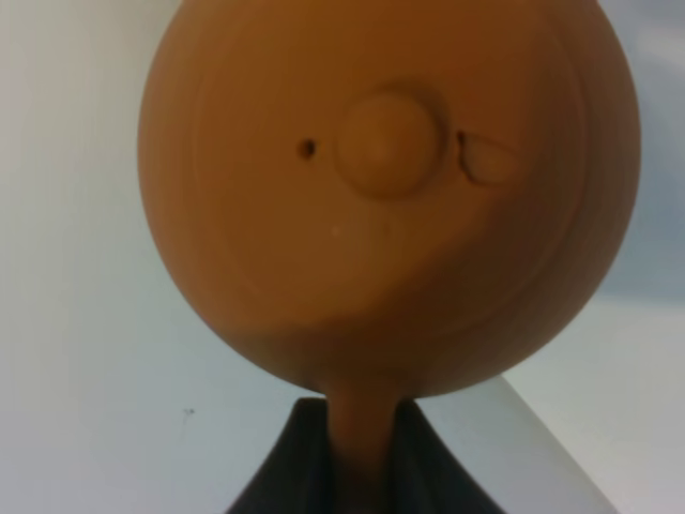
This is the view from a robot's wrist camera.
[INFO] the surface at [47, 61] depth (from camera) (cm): 31.9
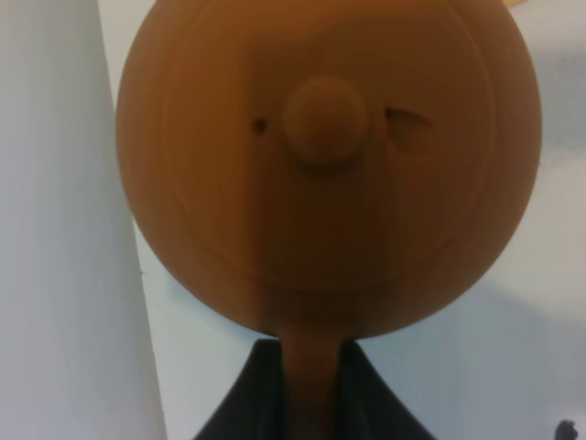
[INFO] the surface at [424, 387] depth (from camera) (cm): 21.5
